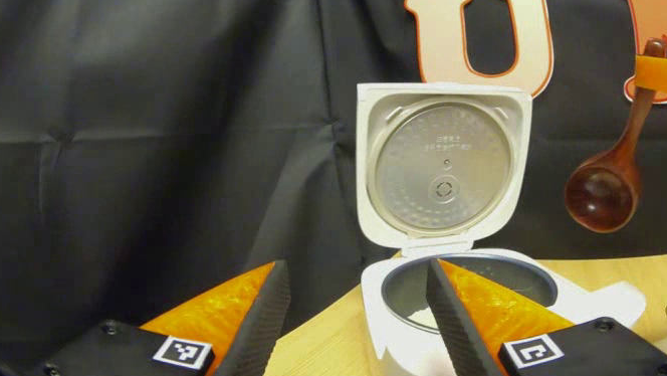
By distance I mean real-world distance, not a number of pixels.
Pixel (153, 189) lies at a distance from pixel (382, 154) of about 45.1 centimeters.
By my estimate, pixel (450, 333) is 10.9 centimeters from the camera.
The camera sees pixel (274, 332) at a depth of 12.8 centimeters.
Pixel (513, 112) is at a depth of 37.4 centimeters.
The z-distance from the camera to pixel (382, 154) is 40.4 centimeters.
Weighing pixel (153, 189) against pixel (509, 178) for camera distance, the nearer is pixel (509, 178).
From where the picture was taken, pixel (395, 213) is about 44.0 centimeters away.
